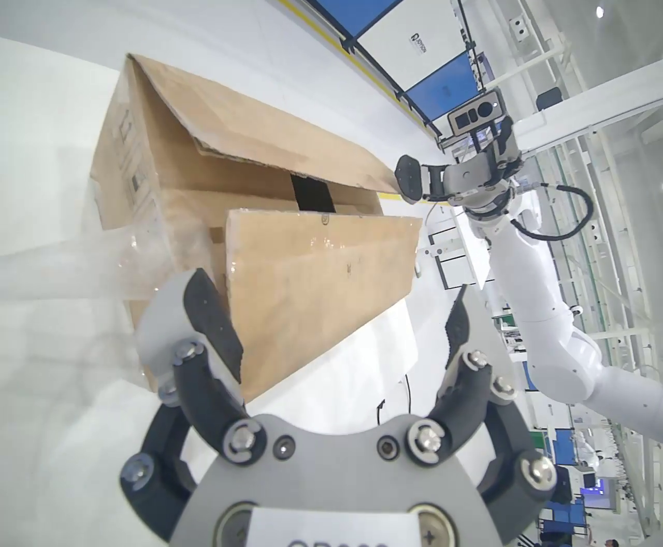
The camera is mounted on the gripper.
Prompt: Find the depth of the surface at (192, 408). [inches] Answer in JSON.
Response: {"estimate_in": 2.6}

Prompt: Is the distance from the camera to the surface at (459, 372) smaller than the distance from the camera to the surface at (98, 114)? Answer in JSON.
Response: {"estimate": true}

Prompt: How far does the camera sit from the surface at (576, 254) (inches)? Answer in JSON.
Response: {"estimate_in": 205.5}

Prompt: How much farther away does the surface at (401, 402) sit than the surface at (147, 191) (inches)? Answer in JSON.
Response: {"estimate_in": 65.4}

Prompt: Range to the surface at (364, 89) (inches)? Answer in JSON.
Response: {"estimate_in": 100.8}

